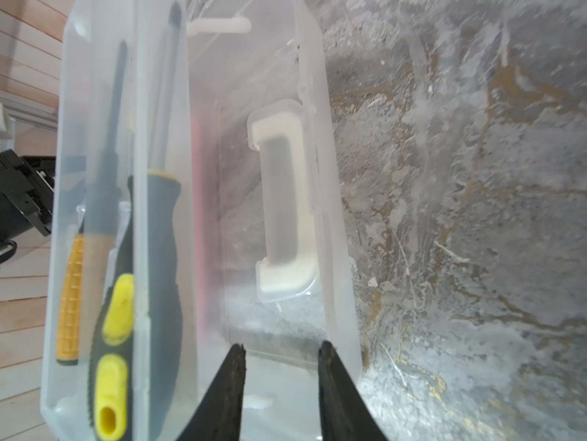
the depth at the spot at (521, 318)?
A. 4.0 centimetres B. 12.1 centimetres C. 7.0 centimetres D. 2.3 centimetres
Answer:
B. 12.1 centimetres
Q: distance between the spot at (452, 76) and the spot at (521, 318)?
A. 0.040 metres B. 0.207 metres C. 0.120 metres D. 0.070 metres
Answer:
C. 0.120 metres
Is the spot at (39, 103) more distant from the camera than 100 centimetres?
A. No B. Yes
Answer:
A. No
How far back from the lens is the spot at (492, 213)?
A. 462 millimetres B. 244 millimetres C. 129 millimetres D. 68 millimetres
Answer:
C. 129 millimetres
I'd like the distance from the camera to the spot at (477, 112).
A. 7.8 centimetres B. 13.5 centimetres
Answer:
B. 13.5 centimetres
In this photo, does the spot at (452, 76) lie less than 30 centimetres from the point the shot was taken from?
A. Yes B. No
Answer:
A. Yes
